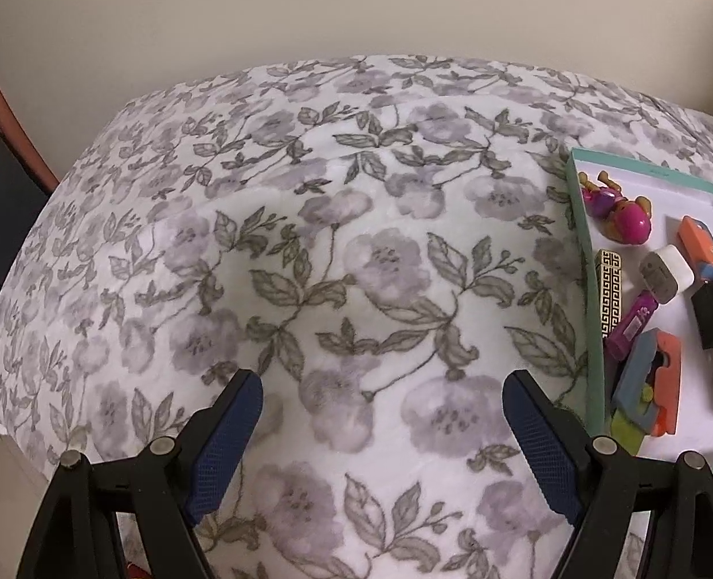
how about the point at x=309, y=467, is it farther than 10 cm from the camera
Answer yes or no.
Yes.
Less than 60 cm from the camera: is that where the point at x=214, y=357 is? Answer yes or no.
Yes.
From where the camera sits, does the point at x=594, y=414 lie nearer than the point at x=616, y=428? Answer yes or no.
No.
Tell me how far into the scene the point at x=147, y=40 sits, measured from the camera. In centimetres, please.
50.3 cm.
